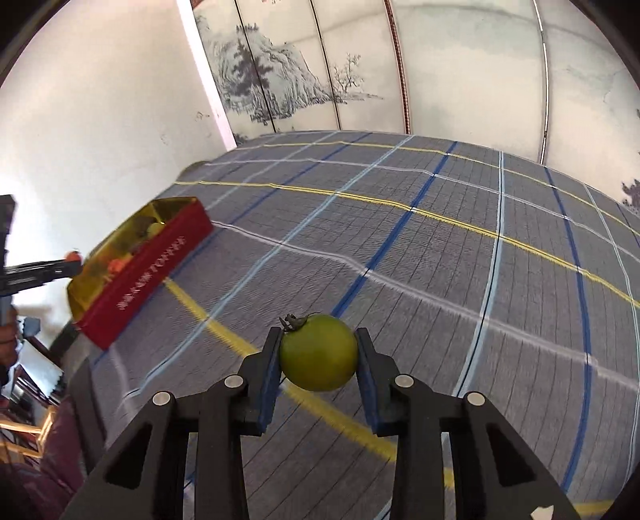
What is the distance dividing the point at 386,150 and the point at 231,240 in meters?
0.327

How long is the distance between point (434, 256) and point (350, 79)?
1030mm

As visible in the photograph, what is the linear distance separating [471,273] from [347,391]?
0.138m

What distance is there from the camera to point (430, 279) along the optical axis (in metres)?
0.184

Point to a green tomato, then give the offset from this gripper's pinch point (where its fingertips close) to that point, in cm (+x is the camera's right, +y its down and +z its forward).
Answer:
(319,357), offset (-0.1, -0.2, -3.2)

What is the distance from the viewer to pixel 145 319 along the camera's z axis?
219 millimetres

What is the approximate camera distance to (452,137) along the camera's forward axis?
0.652 m

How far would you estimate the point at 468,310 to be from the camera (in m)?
0.157

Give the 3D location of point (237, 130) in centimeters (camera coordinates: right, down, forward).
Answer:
(-60.5, -106.3, 155.7)

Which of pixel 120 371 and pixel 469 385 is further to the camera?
pixel 120 371

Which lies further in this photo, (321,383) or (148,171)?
(148,171)

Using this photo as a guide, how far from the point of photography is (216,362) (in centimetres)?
16.7

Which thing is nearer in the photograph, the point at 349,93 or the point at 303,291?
the point at 303,291

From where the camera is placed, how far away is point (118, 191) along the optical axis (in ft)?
3.908

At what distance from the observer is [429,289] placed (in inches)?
7.01

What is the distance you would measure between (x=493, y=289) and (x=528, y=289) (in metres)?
0.038

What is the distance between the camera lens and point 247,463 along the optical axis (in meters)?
0.112

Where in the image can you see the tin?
[147, 272]

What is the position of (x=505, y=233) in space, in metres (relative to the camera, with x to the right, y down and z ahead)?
(0.197, -0.041, 0.202)
